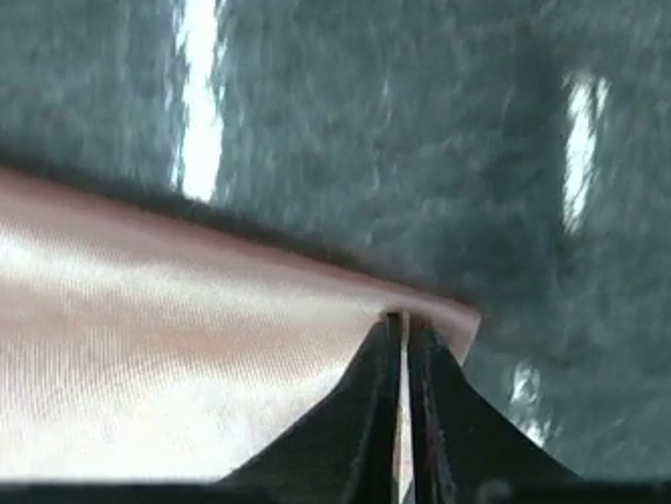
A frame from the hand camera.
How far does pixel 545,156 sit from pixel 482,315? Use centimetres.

~3.4 cm

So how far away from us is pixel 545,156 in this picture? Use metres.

~0.142 m

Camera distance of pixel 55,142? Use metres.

~0.156 m

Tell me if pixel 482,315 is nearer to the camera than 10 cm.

no

